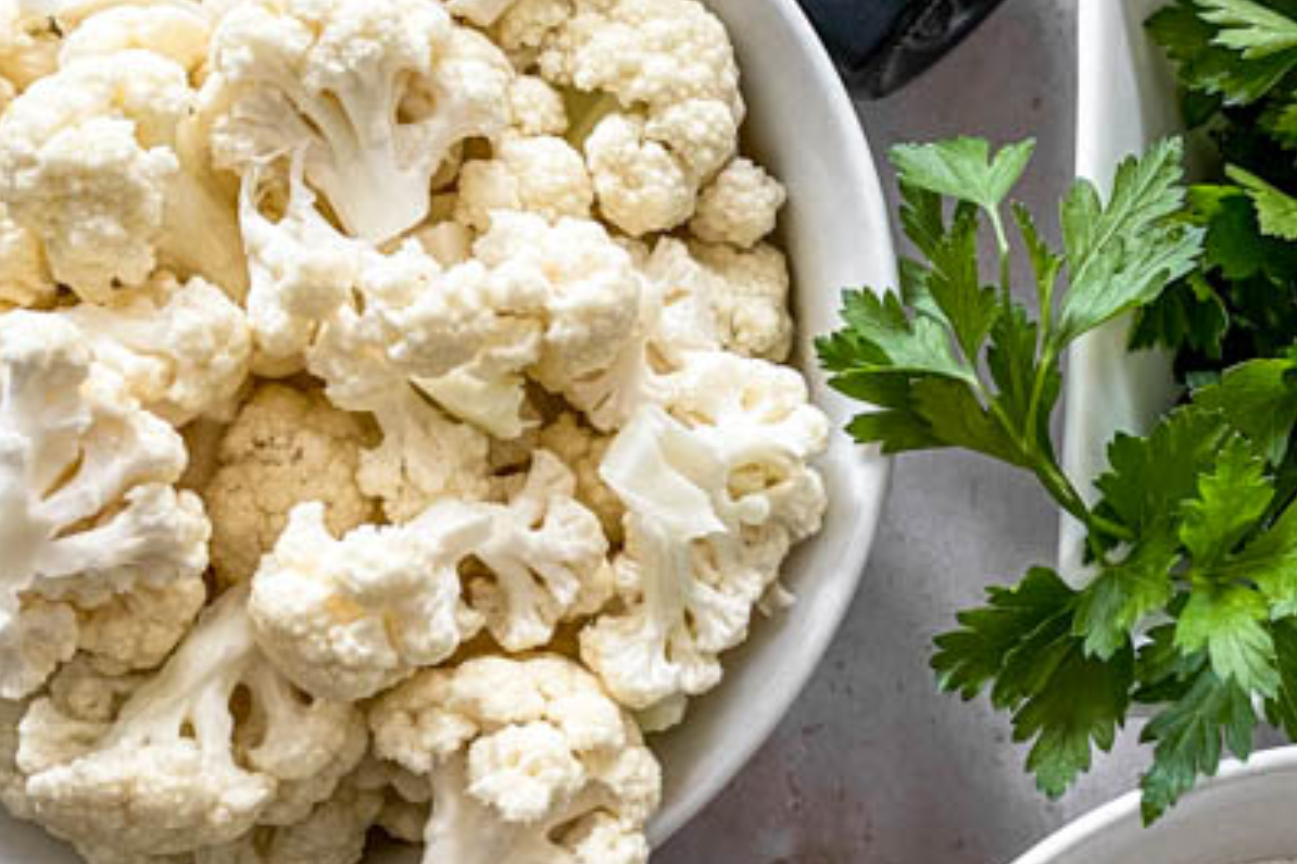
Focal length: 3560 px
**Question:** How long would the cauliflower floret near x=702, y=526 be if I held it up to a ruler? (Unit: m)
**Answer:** approx. 0.05m

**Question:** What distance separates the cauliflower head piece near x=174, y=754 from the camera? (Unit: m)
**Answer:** approx. 0.49m

